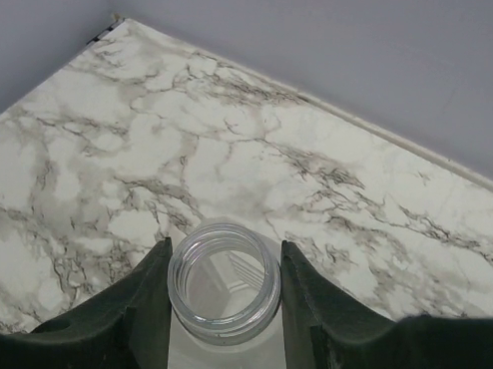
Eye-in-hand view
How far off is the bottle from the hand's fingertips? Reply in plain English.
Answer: The Euclidean distance from the gripper fingertips to the bottle is 0.026 meters.
